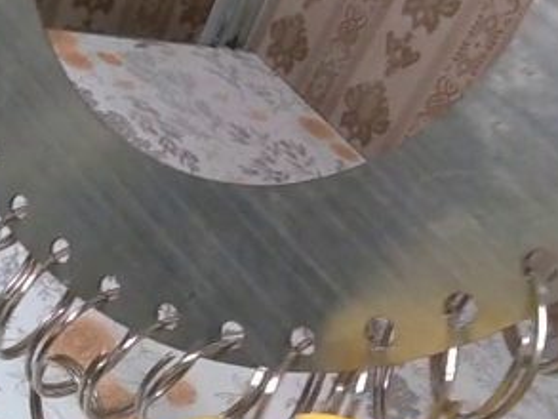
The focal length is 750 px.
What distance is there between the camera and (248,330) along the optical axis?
0.361 feet

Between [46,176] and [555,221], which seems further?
[46,176]

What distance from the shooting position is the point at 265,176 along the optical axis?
0.619 metres

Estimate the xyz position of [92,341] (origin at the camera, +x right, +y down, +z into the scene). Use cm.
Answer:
(-9.9, 6.9, 39.3)

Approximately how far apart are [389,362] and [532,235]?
2.6 centimetres

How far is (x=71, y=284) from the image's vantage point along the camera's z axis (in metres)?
0.123

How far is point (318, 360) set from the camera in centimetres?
10.6

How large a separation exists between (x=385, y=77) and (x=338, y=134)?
7.7 centimetres

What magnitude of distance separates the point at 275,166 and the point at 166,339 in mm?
531

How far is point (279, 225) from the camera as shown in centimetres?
10.6

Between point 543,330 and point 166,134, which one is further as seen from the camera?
point 166,134

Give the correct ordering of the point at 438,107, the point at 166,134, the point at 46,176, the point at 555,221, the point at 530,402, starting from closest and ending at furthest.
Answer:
the point at 555,221, the point at 46,176, the point at 530,402, the point at 166,134, the point at 438,107

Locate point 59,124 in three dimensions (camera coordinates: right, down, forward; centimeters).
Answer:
(-3.6, -1.4, 12.1)

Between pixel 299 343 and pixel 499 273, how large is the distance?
0.030m

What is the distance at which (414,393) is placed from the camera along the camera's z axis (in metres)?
0.477

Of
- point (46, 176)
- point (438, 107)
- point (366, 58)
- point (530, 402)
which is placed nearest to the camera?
point (46, 176)

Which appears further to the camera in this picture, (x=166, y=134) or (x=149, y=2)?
(x=149, y=2)

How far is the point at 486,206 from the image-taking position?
0.094 meters

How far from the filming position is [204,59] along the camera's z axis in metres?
0.767

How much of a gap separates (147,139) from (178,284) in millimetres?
484

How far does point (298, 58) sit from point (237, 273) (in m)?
0.756

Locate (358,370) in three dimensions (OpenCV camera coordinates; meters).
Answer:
(0.011, 0.022, 0.104)

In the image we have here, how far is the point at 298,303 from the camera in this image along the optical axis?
106 mm
